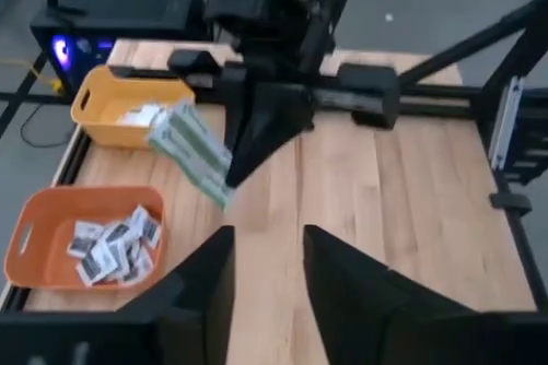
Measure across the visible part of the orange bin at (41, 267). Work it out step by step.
Real size ≈ 20.6 cm
Edges: (11, 238), (164, 238)
Size in pixels = 164 - 11 = 153 px
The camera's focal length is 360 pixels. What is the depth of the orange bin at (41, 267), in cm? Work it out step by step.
Depth = focal length * real size / size in pixels = 360 * 20.6 / 153 = 48.5 cm
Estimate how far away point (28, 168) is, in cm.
165.1
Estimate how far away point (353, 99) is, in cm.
23.2
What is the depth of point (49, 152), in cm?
170.0
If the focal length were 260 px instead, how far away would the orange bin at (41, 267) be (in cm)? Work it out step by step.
Depth = focal length * real size / size in pixels = 260 * 20.6 / 153 = 35.0 cm
